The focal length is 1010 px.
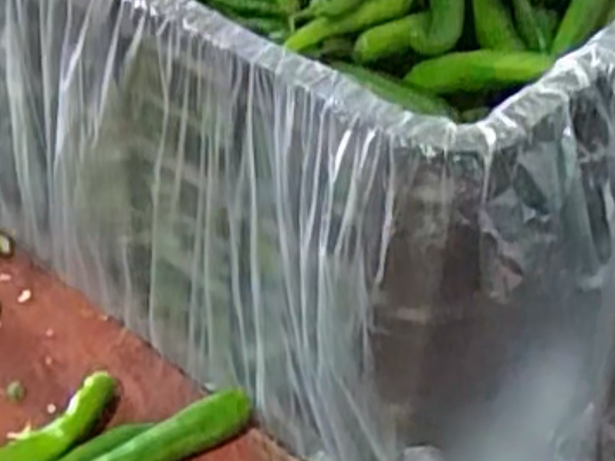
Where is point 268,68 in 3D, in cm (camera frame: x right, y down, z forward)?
(-1.6, -7.1, 43.7)

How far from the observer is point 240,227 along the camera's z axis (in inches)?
20.79

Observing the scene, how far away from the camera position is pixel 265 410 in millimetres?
603

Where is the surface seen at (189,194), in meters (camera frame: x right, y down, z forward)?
(-0.064, -0.020, 0.555)

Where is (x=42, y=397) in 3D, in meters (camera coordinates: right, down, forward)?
(-0.157, 0.099, 0.616)

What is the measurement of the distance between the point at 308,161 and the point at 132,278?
9.42 inches

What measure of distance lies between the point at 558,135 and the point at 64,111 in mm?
267

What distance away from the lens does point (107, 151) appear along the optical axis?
58.2cm

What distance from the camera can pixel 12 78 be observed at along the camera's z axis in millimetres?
608

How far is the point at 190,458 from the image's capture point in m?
0.587

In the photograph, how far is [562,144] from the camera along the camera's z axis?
0.422m

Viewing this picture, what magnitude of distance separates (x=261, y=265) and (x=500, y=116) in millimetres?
177

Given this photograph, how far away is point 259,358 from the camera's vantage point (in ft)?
1.914

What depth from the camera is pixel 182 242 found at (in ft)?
1.933

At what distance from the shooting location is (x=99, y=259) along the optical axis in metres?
0.649

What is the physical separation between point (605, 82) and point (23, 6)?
0.315 m

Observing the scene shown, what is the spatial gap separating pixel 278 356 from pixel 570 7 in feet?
0.831
